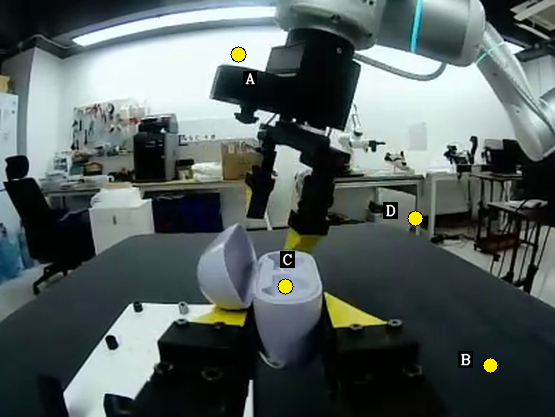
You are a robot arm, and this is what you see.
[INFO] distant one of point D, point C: Point D.
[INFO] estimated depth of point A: 2.88 metres.
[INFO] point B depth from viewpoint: 0.18 metres.
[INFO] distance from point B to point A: 3.33 metres.
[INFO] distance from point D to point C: 2.76 metres.
